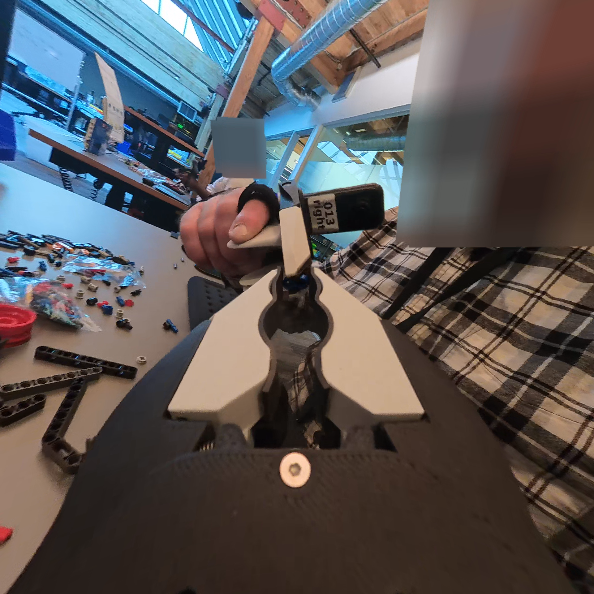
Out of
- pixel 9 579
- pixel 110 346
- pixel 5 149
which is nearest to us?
pixel 9 579

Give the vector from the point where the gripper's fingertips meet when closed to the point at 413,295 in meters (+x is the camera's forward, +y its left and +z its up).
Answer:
(0.130, -0.131, -0.014)

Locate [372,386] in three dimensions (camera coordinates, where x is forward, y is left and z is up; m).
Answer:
(0.070, -0.021, -0.025)

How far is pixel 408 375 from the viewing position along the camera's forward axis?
73mm

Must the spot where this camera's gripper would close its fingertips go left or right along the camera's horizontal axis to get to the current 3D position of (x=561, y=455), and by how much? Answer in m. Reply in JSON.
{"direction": "right", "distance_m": 0.163}

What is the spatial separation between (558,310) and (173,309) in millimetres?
413

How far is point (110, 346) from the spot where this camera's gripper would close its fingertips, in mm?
210

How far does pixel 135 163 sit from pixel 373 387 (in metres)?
2.489

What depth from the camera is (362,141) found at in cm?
397.4

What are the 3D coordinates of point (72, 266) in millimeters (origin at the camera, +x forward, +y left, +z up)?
(298, 268, 37)

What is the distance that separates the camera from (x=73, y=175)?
220.3cm

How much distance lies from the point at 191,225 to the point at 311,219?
0.420ft

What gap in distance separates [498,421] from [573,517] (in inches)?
2.23

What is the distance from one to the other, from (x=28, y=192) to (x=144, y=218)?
1.389 m

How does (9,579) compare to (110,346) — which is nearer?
(9,579)

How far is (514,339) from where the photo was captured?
20.3 cm

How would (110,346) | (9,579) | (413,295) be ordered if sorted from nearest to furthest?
(9,579) → (110,346) → (413,295)

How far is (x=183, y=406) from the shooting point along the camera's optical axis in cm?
6.5

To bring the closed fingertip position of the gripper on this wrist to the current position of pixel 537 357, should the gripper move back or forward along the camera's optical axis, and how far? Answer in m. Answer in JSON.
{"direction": "forward", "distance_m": 0.034}

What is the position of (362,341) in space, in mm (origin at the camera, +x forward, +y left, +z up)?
(84, -22, -15)

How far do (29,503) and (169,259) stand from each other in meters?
0.437

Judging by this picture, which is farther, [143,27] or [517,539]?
[143,27]

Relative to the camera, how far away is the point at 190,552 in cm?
4.0

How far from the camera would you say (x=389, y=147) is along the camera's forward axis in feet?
11.840

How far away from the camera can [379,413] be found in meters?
0.063

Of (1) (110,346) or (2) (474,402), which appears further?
(1) (110,346)

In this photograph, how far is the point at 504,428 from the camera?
17.2 cm
